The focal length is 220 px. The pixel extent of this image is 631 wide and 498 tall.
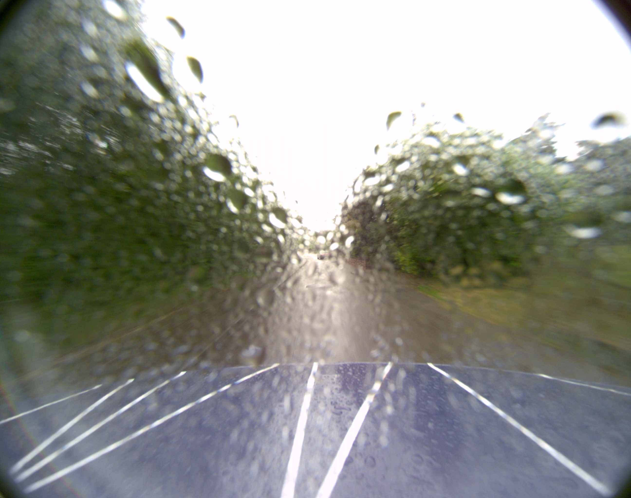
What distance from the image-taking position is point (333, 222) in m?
38.8

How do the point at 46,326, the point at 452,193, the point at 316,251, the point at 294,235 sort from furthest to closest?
the point at 316,251 > the point at 294,235 > the point at 452,193 > the point at 46,326

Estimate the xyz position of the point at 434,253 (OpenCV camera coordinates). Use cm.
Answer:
(410, 7, 769)

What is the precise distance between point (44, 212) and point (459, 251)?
9.73m

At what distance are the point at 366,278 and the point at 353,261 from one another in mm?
9440

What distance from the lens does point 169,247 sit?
5367mm

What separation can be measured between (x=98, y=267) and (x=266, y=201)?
1687 centimetres

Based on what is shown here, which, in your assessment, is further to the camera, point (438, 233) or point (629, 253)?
point (629, 253)

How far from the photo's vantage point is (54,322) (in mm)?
3203

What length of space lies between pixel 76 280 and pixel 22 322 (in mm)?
753

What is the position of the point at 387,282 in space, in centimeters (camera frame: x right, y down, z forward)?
(346, 149, 1078)

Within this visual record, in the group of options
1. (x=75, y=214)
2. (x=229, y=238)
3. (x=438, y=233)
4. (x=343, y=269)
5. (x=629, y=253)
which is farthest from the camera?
(x=343, y=269)

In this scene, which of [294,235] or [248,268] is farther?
[294,235]

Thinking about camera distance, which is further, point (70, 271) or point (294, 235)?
point (294, 235)

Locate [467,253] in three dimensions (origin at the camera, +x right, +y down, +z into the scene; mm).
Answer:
(4760, 49, 6981)

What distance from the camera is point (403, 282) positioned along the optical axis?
954cm

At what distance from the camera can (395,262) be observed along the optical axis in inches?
446

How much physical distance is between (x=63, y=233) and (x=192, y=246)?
10.2 ft

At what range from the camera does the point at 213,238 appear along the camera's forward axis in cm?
746

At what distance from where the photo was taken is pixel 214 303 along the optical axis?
667 centimetres

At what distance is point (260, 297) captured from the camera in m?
7.62

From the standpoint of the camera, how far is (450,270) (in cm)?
769

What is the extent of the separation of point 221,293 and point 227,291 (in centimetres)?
42
